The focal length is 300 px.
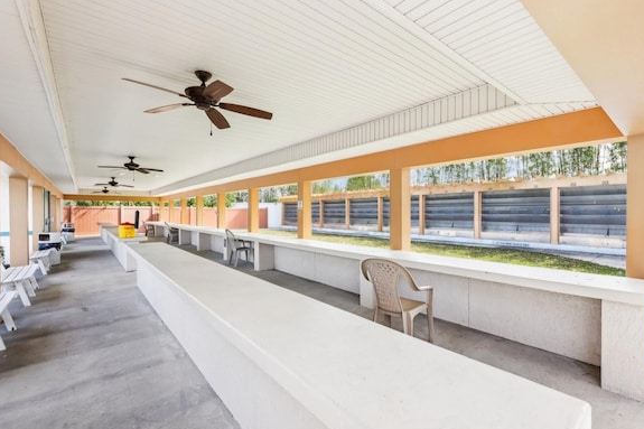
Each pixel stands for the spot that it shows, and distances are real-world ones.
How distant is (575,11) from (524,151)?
2831 mm

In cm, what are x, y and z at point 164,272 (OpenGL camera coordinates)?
(-152, -57, -299)

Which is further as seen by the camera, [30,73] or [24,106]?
[24,106]

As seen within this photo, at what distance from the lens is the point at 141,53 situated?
8.72 feet

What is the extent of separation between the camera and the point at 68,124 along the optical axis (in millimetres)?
4750

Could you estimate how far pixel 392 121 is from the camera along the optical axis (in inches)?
167

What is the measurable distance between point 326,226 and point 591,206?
11967 mm

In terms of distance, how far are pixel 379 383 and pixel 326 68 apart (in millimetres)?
2759

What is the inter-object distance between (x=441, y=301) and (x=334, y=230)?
12110 millimetres

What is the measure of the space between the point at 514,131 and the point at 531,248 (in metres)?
6.16

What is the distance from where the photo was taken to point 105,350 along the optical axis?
305 cm

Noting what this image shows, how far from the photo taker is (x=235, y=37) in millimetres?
2404

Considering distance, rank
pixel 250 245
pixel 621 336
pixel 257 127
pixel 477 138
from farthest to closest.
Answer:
pixel 250 245 → pixel 257 127 → pixel 477 138 → pixel 621 336

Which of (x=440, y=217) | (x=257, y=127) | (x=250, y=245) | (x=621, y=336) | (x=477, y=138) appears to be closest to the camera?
(x=621, y=336)

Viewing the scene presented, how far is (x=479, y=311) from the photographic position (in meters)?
3.45

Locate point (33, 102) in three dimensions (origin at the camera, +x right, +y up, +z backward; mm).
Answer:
(-2709, 1050, -2966)

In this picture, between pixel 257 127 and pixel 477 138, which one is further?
pixel 257 127

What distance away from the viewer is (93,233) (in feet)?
64.3

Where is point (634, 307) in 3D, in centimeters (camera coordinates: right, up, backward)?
(228, -68, -213)

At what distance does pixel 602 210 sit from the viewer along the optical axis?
7.30m

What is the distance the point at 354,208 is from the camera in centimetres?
1528

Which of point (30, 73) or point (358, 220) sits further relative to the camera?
point (358, 220)

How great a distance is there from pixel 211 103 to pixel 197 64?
0.38m
